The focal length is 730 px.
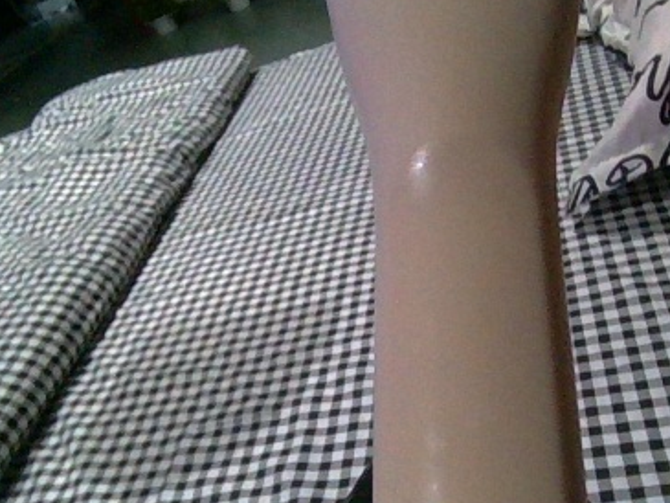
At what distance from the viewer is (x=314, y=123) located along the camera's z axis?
1.304 m

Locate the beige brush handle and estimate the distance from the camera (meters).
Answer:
(461,246), 0.084 meters

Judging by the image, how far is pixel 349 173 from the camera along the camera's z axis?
1086 millimetres

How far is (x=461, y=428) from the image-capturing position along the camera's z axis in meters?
0.074

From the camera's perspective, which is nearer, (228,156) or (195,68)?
(228,156)

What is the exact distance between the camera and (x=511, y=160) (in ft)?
0.290

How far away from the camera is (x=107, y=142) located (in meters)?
1.419

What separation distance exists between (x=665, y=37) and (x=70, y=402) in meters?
0.756

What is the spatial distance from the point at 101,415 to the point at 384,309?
0.793 metres

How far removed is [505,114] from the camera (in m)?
0.091

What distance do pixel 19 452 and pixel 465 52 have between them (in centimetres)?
84.0

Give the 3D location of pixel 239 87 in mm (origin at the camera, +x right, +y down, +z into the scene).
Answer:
(-196, -341, 1596)

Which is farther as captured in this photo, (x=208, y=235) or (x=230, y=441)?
(x=208, y=235)

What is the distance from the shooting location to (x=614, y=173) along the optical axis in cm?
72.3

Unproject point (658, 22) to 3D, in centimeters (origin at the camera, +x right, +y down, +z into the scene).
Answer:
(33.2, -23.5, 74.9)

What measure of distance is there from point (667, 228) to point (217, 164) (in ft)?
2.684

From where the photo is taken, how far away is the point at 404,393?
0.079m

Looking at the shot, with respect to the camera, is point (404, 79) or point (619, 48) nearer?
point (404, 79)
